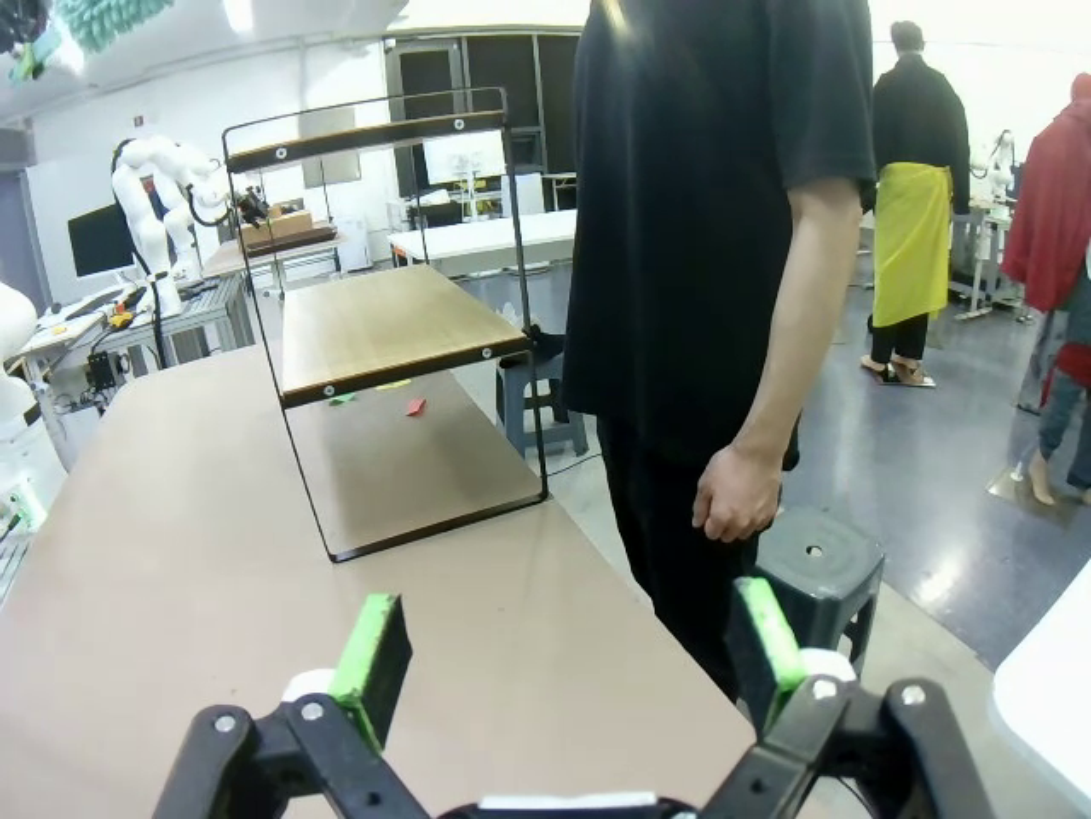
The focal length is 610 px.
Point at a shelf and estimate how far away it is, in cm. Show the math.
Location: (382, 323)
Edge pixels: (281, 350), (482, 303)
Span in the image = sqrt((482 - 281)^2 + (350 - 303)^2) = 206 px
Actual span: about 20.4 cm
Distance = focal length * actual span / span in the image = 610 * 20.4 / 206 = 60.4 cm
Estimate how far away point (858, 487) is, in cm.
211.4
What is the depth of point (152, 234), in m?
2.00
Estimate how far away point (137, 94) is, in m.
4.75
